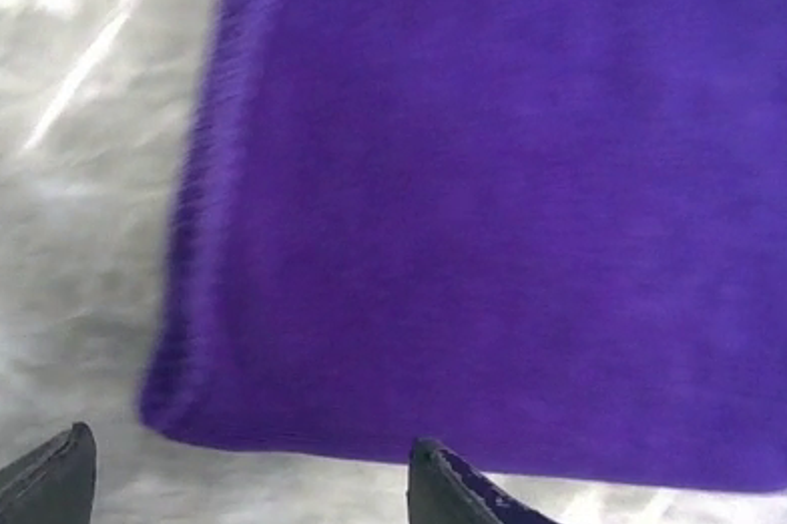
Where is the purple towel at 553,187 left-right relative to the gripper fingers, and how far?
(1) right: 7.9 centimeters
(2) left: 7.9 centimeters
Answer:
1
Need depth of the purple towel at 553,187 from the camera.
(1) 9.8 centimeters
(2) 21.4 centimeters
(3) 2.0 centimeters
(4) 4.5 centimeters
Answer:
2
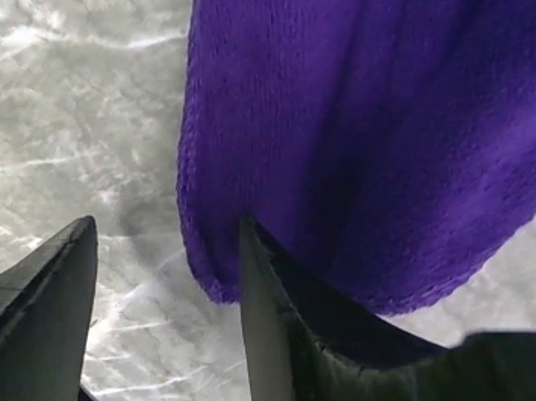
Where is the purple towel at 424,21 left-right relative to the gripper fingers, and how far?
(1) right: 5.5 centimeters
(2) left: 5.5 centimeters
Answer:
1
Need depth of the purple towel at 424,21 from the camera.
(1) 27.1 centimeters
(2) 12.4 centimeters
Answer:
2
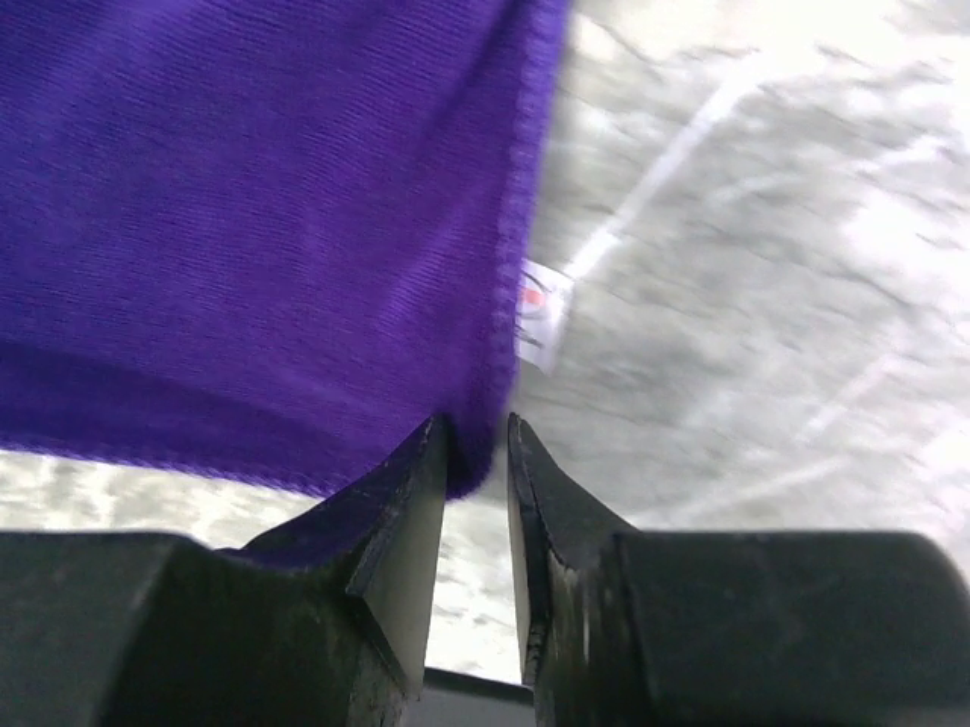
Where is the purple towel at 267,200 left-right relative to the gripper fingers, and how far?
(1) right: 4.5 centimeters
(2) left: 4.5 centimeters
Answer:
2
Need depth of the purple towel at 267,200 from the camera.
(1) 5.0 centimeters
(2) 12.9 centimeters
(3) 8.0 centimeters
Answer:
2
